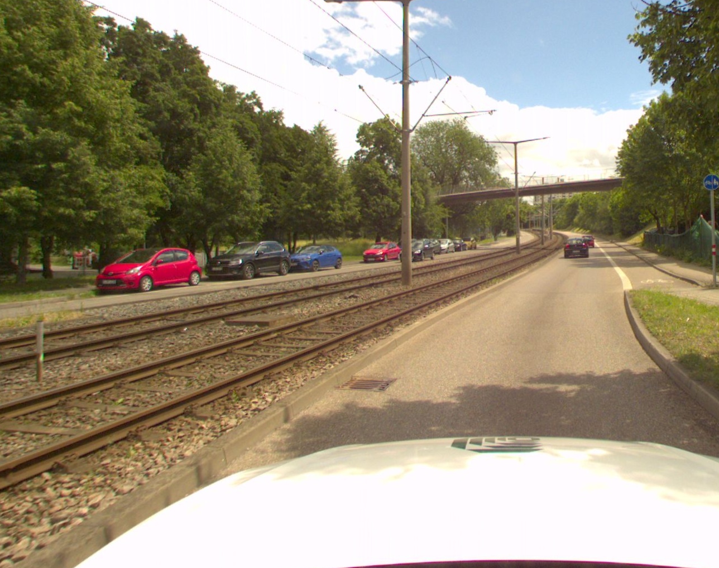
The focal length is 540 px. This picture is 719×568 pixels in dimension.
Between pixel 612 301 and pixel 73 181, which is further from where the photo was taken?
pixel 73 181

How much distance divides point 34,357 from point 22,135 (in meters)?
13.7

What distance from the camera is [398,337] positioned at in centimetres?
794

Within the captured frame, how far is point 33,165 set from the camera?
19.6 metres

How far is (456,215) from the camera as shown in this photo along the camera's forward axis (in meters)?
75.9

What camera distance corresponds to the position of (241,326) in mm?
11028

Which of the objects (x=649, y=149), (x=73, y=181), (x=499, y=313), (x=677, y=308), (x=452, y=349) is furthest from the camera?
(x=649, y=149)

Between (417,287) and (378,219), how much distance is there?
91.9 ft

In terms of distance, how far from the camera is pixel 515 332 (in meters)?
8.33

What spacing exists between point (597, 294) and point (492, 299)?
2.79 meters

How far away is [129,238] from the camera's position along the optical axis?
23090 mm

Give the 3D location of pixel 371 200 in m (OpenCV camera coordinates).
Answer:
(1.33, -7.01, 46.31)

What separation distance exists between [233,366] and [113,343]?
298cm

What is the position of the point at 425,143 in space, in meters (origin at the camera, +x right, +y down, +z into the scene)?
(9.97, -20.38, 77.99)

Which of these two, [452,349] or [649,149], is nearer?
[452,349]

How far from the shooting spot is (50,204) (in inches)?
782

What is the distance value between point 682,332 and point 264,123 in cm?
4067

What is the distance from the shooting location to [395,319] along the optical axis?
11.2 meters

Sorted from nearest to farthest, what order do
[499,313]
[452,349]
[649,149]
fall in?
[452,349], [499,313], [649,149]

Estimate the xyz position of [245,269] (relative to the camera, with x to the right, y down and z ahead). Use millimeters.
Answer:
(-4504, -703, 24820)

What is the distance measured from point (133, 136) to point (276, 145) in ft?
77.0

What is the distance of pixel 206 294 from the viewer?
1679 cm

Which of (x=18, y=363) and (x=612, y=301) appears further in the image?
(x=612, y=301)
